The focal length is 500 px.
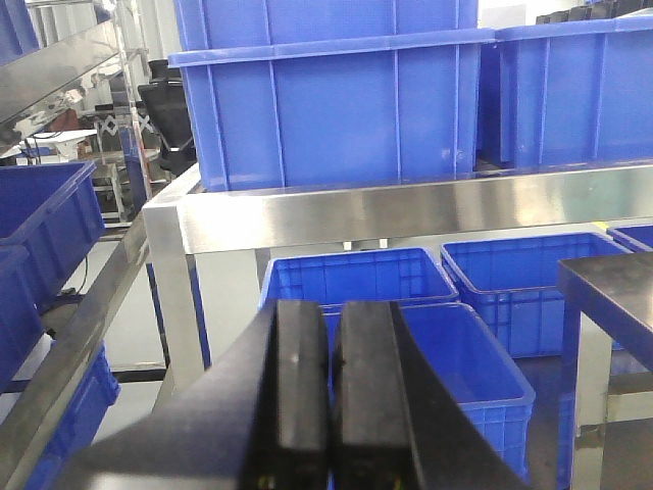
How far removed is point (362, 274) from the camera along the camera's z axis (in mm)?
1310

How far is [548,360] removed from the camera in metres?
1.09

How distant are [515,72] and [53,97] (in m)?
0.73

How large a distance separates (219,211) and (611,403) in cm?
49.0

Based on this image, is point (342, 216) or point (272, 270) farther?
point (272, 270)

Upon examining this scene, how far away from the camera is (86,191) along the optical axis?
1.09 m

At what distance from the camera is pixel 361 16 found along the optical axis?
532 millimetres

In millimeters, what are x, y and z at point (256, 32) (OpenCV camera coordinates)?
(-62, -202, 535)

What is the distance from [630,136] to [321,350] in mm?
637

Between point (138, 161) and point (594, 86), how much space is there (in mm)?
952

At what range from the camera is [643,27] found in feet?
1.80

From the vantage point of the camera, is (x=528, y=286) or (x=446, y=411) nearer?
(x=446, y=411)

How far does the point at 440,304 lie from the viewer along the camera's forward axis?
100.0cm

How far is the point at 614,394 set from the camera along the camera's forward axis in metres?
0.57

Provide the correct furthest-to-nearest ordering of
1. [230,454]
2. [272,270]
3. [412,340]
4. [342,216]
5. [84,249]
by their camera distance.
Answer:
1. [272,270]
2. [84,249]
3. [342,216]
4. [412,340]
5. [230,454]

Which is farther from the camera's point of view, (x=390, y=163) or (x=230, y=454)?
(x=390, y=163)

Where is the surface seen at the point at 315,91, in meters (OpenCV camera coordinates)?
(0.001, -0.145, 0.554)

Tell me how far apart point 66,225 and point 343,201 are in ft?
2.31

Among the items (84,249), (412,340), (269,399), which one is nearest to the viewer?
(269,399)

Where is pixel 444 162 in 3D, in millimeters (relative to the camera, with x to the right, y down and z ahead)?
(148, -69, 576)

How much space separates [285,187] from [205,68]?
154 millimetres

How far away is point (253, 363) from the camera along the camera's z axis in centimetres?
8.8

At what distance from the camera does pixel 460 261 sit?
1.33 m
